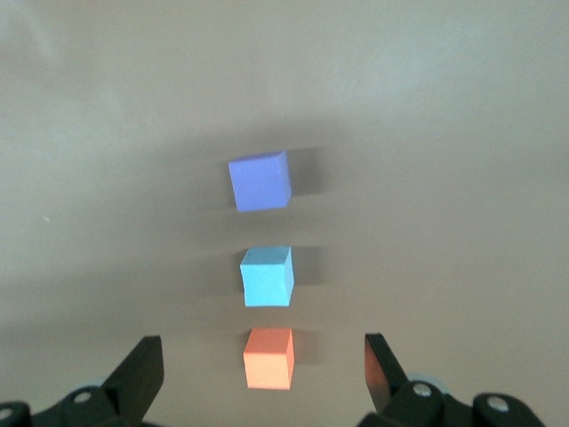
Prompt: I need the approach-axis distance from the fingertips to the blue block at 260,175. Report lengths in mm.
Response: Roughly 254 mm

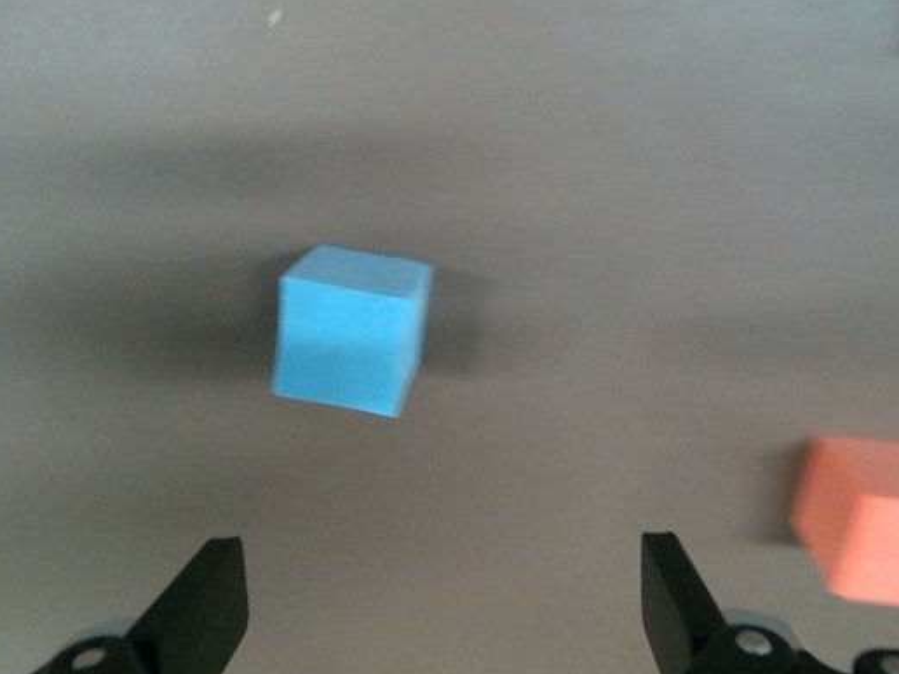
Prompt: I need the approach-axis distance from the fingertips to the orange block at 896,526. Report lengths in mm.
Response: Roughly 148 mm

